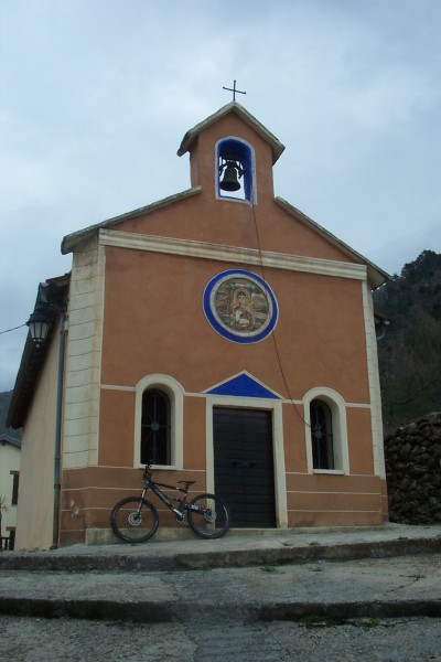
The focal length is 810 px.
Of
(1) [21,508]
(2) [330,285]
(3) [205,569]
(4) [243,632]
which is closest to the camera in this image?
(4) [243,632]

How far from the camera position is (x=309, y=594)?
27.7 ft

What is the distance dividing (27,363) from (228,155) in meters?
7.03

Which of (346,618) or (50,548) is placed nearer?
(346,618)

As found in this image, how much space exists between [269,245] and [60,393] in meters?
5.40

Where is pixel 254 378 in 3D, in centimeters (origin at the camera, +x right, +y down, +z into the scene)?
(66, 94, 1598)

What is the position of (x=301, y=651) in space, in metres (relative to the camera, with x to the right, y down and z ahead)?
(0.68, 2.68, 6.80)

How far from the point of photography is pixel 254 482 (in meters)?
15.6

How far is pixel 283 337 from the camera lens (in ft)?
54.3

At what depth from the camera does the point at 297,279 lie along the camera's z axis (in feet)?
56.5

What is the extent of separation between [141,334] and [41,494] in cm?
453

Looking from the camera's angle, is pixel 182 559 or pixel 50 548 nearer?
pixel 182 559

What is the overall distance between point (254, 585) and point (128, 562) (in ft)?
6.78

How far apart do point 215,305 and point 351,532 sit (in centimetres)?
508

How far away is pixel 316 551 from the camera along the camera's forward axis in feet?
36.3

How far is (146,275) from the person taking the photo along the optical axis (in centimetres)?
1586

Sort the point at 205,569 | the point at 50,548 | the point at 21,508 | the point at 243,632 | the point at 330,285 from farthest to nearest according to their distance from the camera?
the point at 21,508, the point at 330,285, the point at 50,548, the point at 205,569, the point at 243,632

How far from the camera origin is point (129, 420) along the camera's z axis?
14703 millimetres

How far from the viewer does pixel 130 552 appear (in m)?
11.4

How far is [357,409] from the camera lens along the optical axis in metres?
16.6

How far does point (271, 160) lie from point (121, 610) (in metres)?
12.7

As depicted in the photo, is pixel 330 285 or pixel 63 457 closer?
pixel 63 457

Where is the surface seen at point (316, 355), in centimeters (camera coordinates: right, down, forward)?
(199, 51, 1672)
